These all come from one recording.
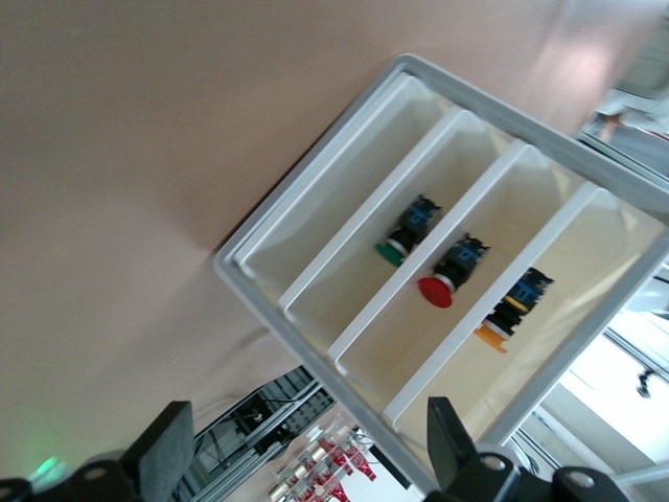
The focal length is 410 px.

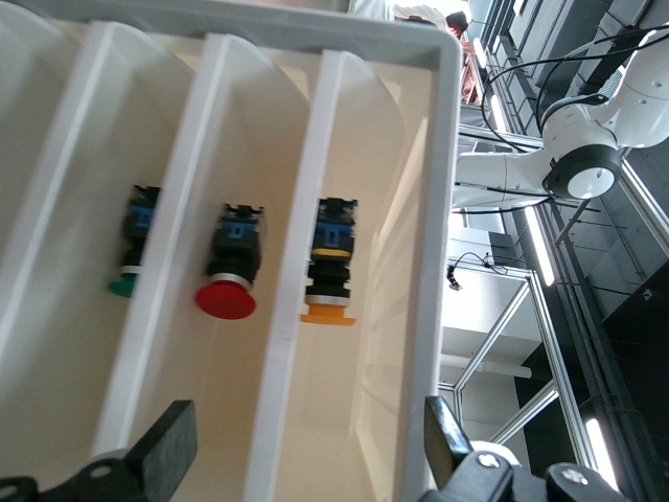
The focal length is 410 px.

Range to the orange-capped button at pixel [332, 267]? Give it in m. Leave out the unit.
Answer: 0.246
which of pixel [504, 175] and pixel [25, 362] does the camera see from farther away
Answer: pixel [504, 175]
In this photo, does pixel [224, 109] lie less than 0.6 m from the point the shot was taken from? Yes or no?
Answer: Yes
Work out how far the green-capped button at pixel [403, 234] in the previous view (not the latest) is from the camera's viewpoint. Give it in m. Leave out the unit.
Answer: 0.432
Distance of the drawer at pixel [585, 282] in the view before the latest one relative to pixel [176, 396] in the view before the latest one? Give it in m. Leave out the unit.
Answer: 0.532
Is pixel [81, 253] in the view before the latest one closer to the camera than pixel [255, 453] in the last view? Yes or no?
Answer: No
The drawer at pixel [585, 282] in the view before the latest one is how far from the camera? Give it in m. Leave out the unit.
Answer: 0.447
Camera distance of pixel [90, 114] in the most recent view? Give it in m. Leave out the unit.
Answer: 0.222
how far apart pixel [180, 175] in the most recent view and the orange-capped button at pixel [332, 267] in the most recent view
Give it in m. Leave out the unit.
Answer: 0.099
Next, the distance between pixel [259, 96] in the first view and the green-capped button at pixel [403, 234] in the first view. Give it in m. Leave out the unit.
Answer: 0.202
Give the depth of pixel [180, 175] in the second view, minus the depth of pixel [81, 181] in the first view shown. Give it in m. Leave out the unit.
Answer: -0.058
